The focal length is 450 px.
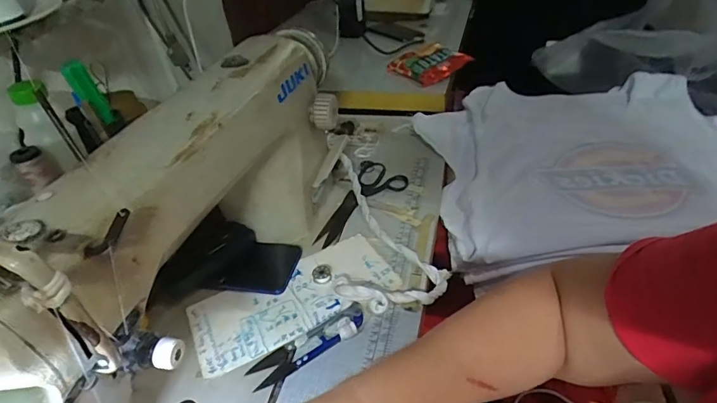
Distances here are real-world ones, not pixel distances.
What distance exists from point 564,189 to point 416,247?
28.4 centimetres

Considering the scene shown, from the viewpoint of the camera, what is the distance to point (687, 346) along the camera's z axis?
0.860ft

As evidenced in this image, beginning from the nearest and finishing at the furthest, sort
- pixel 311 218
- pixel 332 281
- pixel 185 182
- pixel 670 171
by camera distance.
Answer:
pixel 185 182
pixel 332 281
pixel 311 218
pixel 670 171

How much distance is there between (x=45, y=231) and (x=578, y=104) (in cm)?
83.7

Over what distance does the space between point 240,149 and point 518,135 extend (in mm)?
524

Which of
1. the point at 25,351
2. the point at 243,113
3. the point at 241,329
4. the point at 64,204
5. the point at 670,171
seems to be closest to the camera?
the point at 25,351

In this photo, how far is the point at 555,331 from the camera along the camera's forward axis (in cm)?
33.4

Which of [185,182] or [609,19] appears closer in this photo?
[185,182]

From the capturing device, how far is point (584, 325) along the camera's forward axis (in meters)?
0.325

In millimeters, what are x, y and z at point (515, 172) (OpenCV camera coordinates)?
(244, -46, 690)

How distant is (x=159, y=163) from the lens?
314 mm

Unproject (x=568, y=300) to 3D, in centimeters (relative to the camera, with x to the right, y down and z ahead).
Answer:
(16.0, 7.5, 33.9)

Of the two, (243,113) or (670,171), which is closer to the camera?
(243,113)

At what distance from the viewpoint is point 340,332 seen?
0.435 m

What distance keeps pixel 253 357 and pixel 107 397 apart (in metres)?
0.156

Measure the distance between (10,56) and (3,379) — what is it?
514 mm

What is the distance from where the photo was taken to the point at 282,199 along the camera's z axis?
512 millimetres

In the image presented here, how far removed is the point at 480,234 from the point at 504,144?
0.207 m

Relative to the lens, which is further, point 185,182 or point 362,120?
point 362,120

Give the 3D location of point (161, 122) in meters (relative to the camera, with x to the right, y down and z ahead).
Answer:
(-0.157, -0.063, 0.356)

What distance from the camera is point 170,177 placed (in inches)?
12.33

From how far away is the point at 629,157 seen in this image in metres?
0.693

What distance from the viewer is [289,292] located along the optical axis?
48.6cm
